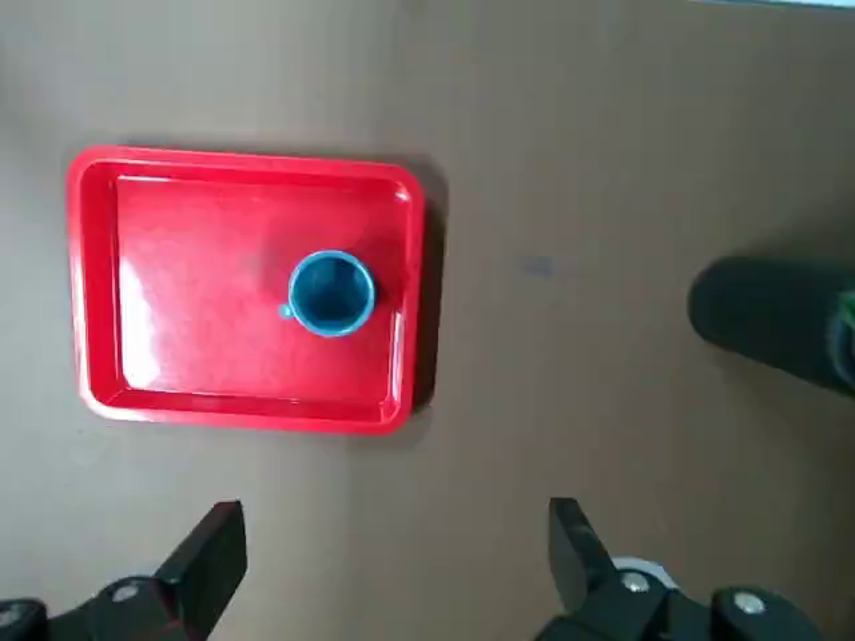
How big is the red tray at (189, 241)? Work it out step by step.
Actual span ≈ 32.9 cm
Opposite edges: (73, 280), (417, 301)
Apparent span = √((417 - 73)² + (301 - 280)²) = 345 px
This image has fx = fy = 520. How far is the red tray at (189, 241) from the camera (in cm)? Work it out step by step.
Distance from the camera = focal length × actual span / apparent span = 520 × 32.9 / 345 = 49.6 cm
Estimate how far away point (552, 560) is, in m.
0.137
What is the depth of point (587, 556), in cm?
10.8
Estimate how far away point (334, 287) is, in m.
0.519
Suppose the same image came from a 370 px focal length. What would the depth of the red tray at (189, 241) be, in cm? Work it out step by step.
Distance from the camera = focal length × actual span / apparent span = 370 × 32.9 / 345 = 35.3 cm
